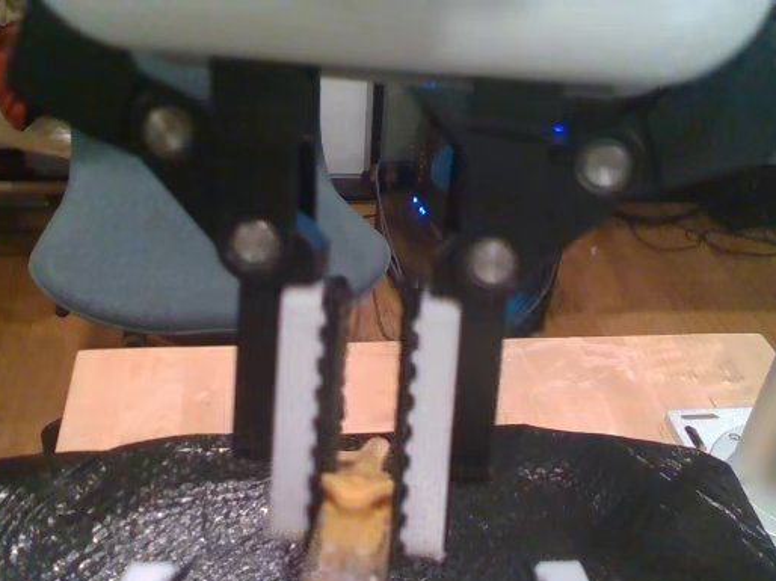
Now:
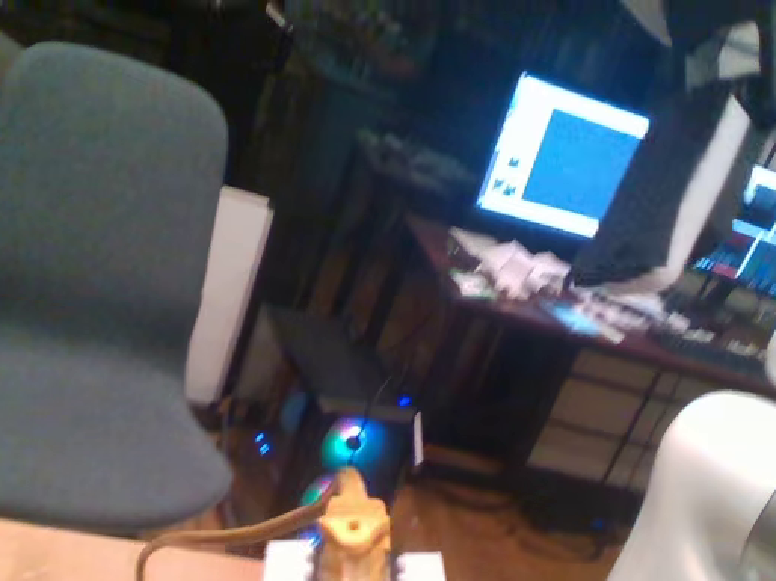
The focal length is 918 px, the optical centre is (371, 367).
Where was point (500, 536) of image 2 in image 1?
[690, 247]
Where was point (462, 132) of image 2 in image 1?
out of view
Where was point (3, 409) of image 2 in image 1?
[158, 229]
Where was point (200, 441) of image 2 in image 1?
[352, 221]
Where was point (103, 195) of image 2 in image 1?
out of view
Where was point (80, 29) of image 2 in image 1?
out of view
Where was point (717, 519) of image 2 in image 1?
out of view
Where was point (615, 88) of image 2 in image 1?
out of view
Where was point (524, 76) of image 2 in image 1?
out of view
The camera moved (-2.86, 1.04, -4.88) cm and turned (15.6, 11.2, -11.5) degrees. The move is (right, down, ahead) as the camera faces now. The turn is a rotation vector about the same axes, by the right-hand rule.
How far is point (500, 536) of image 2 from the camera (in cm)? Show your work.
Same point in image 1: (690, 247)
Lens distortion: small
Without the rotation = (690, 247) rotated by (-15.6, -11.2, 11.5) degrees = (494, 544)
Parallax in y = 544 − 536 = 8 px, too small to triangulate
Depth by eye ≈ 228.1 cm
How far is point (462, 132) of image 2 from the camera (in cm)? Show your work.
Same point in image 1: out of view, so can't triangulate
Depth by eye ≈ 224.3 cm
